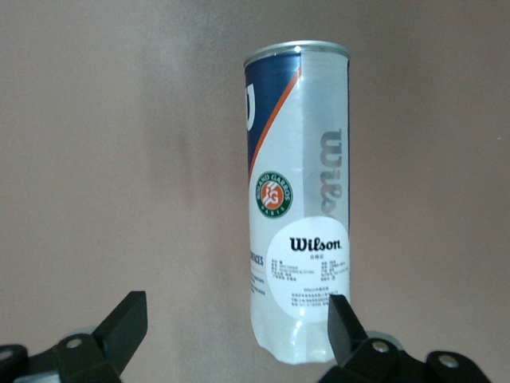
<question>From the gripper's perspective, how far above or below its aim is the can at x=296, y=79, in millimeters? Reply in plain English.</question>
<answer>From the hand camera's perspective, the can at x=296, y=79 is offset from the gripper centerline by 130mm up.</answer>
<question>If the end effector travels 20mm straight along where it's pointed, does it stop short of the can at x=296, y=79? Write 1 for yes and 0 for no.</question>
<answer>1</answer>
<question>Can you confirm the can at x=296, y=79 lies to the right of the end effector? Write 1 for yes and 0 for no.</question>
<answer>1</answer>
